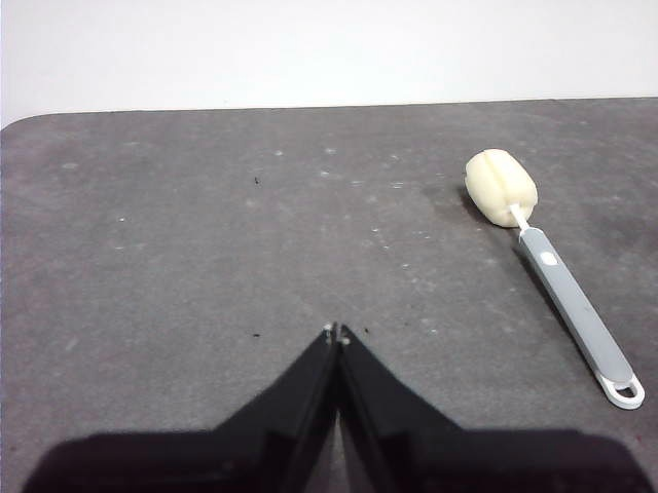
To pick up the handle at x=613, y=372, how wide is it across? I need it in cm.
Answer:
1.9
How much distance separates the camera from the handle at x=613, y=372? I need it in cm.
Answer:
26.9
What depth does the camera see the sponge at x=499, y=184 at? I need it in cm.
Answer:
41.3
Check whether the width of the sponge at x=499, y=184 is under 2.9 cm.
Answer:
no
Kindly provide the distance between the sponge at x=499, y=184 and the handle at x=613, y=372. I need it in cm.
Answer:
19.3
